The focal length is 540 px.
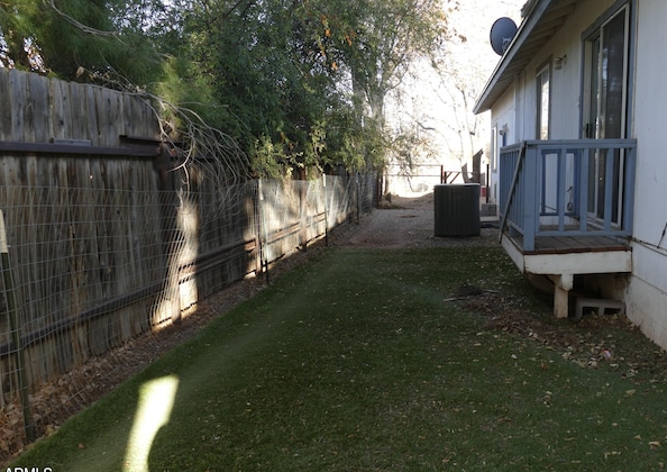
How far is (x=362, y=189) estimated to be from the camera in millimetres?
19347

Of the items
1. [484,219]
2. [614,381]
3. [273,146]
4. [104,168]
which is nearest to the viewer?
[614,381]

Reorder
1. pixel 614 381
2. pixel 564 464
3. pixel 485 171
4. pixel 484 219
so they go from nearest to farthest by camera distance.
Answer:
1. pixel 564 464
2. pixel 614 381
3. pixel 484 219
4. pixel 485 171

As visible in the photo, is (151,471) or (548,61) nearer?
(151,471)

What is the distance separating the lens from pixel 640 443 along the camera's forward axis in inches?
118

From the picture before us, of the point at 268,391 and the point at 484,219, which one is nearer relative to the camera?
the point at 268,391

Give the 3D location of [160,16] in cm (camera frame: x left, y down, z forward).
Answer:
(291, -368, 906)

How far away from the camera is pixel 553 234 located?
496cm

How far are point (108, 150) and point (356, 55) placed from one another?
307 inches

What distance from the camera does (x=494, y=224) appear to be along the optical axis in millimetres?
13383

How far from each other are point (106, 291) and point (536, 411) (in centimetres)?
346

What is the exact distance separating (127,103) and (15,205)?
172cm

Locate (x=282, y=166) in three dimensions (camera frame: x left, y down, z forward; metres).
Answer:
(0.87, -1.18, 9.25)

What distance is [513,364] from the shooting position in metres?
4.24

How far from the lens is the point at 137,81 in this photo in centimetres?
596

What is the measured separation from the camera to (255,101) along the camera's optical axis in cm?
818

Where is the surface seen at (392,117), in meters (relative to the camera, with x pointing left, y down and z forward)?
(-3.70, -7.43, 34.04)

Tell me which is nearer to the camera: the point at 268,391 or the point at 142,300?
the point at 268,391

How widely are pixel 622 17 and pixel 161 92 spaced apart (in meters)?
4.65

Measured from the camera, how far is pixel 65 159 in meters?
4.09

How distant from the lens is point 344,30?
9.03 meters

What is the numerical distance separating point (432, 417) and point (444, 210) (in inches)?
354

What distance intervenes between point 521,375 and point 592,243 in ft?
6.01
